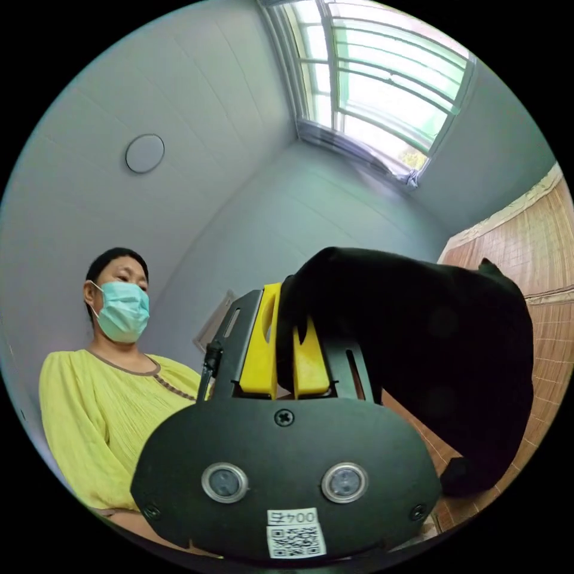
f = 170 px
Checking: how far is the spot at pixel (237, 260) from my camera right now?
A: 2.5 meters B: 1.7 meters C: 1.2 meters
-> A: 2.5 meters
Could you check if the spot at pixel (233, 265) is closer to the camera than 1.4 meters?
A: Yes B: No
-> B: No
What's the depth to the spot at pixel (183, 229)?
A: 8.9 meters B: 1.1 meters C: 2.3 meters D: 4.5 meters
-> C: 2.3 meters
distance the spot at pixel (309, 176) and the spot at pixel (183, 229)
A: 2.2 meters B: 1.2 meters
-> A: 2.2 meters
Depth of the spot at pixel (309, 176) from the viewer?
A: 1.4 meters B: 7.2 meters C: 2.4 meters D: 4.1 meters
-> C: 2.4 meters
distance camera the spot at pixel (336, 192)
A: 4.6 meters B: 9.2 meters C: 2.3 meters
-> C: 2.3 meters
